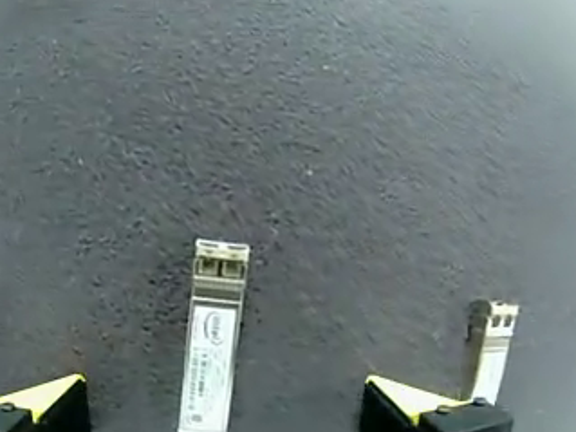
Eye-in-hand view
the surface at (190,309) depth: 94 millimeters.
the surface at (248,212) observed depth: 108 millimeters.
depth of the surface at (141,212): 102 millimeters.
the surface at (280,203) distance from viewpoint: 110 millimeters.
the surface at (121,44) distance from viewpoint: 107 millimeters.
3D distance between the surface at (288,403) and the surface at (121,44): 125 millimeters.
